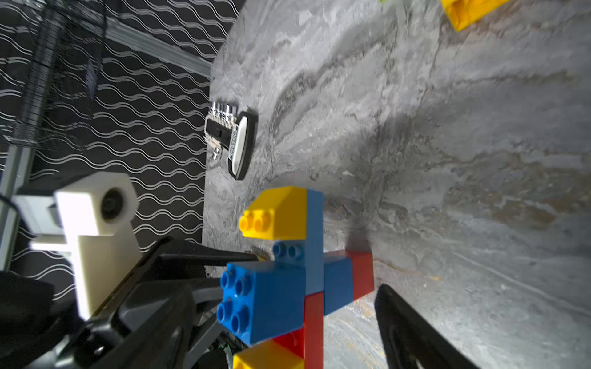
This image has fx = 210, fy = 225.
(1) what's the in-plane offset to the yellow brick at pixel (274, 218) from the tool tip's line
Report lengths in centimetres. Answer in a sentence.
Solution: Correction is 0.7cm to the left and 2.5cm up.
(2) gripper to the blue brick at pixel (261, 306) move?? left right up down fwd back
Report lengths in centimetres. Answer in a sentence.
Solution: It's 1.3cm to the left, 0.8cm down and 0.2cm forward.
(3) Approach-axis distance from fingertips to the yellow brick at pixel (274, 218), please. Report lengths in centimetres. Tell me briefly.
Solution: Roughly 2.4cm.
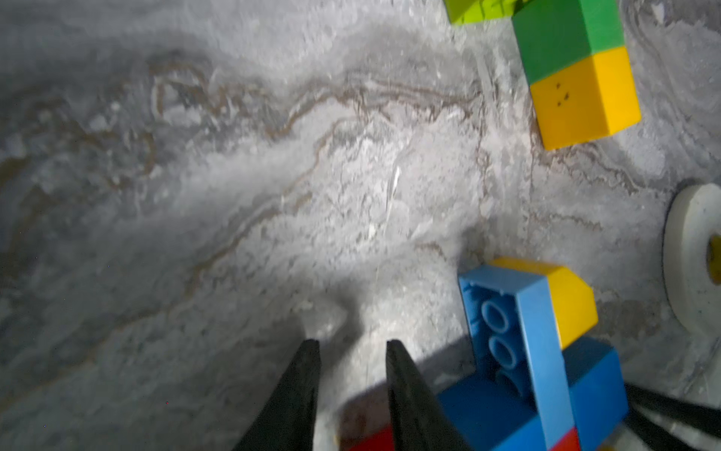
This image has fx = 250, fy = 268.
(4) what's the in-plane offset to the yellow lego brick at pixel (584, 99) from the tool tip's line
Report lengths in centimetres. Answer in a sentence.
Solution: Correction is 11.9cm to the right and 7.8cm up.
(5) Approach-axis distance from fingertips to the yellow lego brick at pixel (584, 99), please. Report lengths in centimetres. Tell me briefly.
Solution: Roughly 7.9cm.
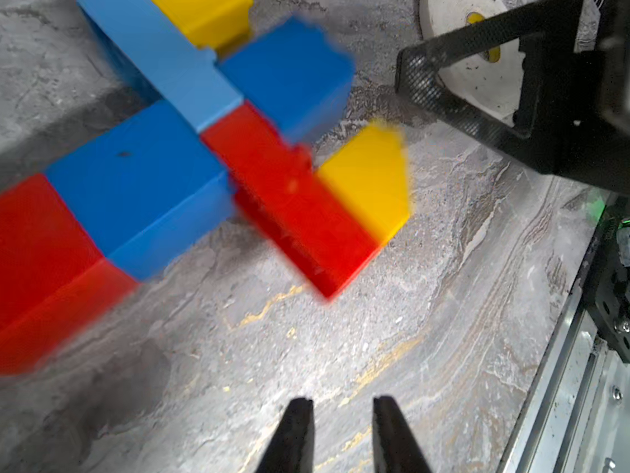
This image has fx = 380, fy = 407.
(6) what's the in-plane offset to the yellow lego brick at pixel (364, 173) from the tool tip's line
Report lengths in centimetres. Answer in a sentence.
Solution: Correction is 0.6cm to the right and 4.1cm up.
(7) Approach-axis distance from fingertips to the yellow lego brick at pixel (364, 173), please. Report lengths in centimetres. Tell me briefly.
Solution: Roughly 5.4cm.
